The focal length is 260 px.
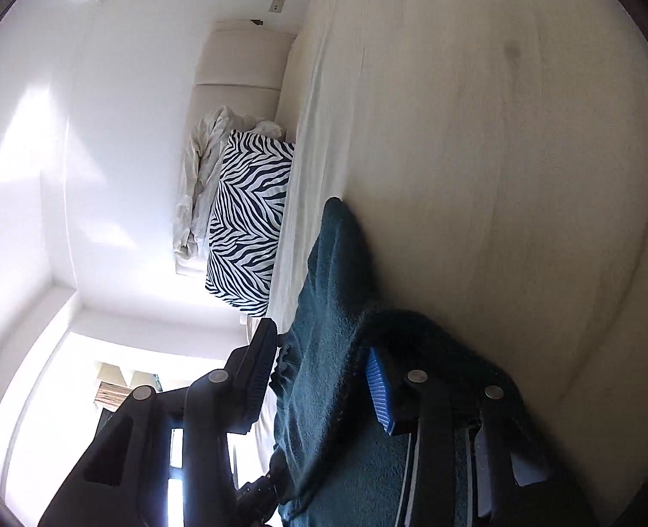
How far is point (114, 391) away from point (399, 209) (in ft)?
10.374

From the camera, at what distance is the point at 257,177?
61.4 centimetres

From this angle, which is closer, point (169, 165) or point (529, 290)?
point (529, 290)

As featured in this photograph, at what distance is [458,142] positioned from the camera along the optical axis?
0.260 ft

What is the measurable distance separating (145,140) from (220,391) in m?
1.984

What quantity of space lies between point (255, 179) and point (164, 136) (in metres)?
1.360

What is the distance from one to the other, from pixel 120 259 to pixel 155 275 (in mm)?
356

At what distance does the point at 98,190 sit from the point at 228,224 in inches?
66.09

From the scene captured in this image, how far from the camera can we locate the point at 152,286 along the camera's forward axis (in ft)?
6.203

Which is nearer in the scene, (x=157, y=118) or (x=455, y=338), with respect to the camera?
(x=455, y=338)

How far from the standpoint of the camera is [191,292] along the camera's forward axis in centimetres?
199.2

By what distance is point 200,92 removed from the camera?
1.238m

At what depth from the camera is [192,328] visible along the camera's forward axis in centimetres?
213.9

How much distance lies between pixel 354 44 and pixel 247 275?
2.140 ft

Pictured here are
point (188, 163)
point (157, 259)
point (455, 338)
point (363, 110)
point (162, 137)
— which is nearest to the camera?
point (455, 338)

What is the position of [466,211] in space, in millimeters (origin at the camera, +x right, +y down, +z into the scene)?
(47, -17, 77)

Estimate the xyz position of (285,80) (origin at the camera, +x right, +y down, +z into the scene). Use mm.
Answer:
(-207, -995, 1172)

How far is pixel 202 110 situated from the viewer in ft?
4.208

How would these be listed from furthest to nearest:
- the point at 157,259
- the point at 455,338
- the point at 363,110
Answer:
the point at 157,259 → the point at 363,110 → the point at 455,338

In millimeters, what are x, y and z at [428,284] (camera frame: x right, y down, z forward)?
(40, 8, 96)

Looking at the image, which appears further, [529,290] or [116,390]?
[116,390]

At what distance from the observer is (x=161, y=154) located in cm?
145.0

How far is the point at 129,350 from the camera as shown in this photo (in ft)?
5.575
